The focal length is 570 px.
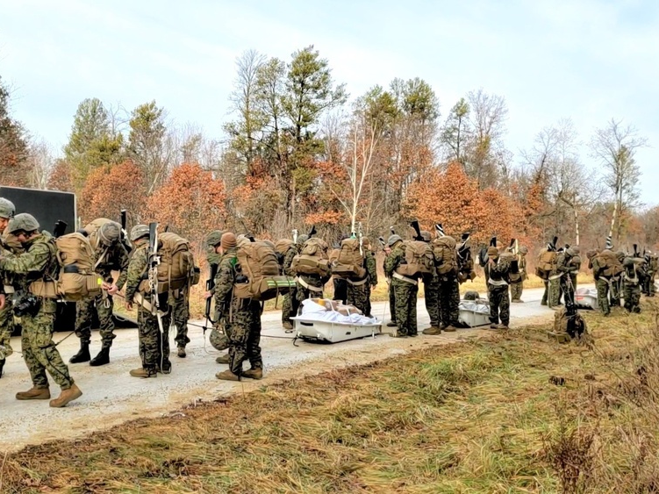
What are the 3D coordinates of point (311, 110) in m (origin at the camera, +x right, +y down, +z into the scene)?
(-1.24, -9.05, 37.89)

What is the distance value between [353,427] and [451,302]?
8.65 meters

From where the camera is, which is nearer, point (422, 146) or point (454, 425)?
point (454, 425)

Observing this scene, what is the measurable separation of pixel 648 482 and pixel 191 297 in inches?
626

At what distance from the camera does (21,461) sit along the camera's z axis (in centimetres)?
455

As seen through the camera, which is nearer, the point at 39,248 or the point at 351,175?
the point at 39,248

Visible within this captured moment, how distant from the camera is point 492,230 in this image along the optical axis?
3708cm

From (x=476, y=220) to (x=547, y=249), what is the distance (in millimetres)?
16887

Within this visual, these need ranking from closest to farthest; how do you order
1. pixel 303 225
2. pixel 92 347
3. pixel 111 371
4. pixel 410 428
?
pixel 410 428 → pixel 111 371 → pixel 92 347 → pixel 303 225

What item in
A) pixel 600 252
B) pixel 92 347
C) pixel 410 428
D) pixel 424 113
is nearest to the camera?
pixel 410 428

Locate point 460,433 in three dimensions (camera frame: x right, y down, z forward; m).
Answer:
(1.27, 1.81, 5.60)

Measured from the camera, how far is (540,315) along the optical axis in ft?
57.1

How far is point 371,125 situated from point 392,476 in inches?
1430

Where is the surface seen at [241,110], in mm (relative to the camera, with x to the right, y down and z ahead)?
(-5878, -9100, 37895)

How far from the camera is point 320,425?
5705 millimetres

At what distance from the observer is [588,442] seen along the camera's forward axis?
162 inches

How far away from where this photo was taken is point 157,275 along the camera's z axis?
8.14 meters

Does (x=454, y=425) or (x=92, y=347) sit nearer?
(x=454, y=425)

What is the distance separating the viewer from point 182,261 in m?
8.45

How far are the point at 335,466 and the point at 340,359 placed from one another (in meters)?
5.04

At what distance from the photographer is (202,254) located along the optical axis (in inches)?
1109

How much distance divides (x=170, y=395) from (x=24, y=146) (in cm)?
2855

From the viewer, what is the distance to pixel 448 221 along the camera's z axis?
35.6m
